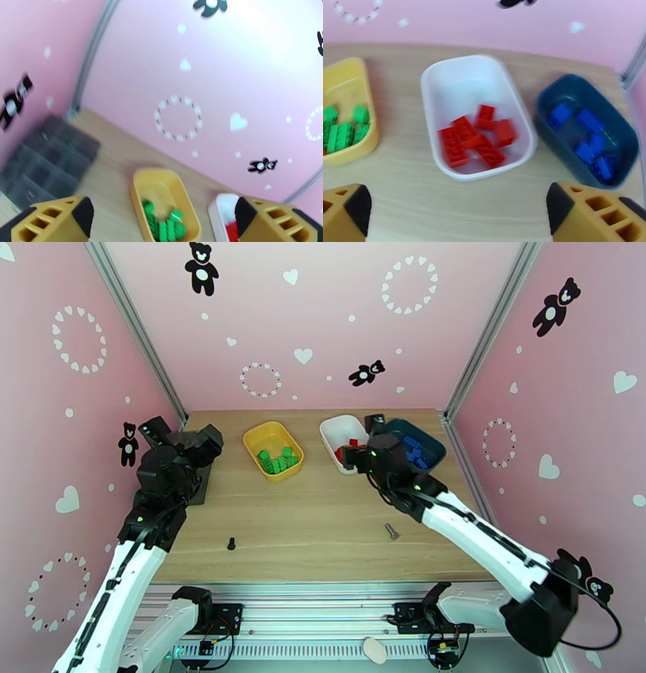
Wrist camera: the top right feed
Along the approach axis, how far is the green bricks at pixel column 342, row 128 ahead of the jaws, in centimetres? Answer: 25 cm
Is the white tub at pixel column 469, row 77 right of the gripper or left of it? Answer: Right
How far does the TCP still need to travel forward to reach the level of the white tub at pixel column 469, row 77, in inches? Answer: 15 in
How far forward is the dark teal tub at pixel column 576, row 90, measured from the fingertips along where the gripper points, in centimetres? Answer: 32 cm
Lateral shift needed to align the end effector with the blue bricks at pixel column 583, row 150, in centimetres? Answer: 24 cm to the right
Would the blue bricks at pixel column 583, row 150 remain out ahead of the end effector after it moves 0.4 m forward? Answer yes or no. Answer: No
